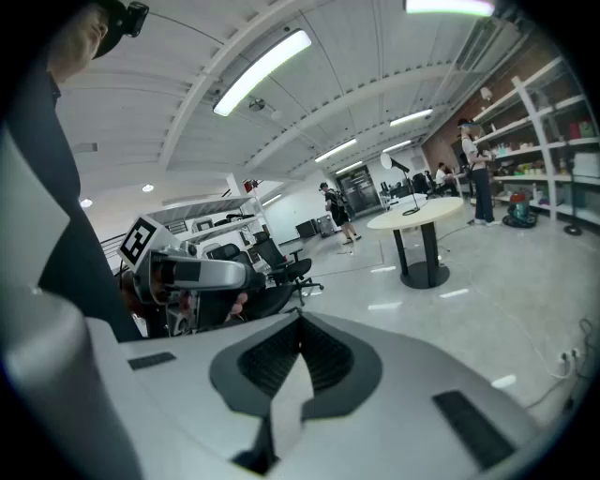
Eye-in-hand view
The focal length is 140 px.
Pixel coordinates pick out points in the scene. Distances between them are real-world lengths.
Operator: Tell me the distance between the spot at pixel column 195, row 134 and the spot at pixel column 271, row 289.
Robot: 2.50 m
Operator: Tell me how far into the scene the spot at pixel column 271, row 289 sits, measured from the camera.
Robot: 1.66 m
Operator: Range to the spot at pixel column 385, row 294?
Robot: 1.35 m
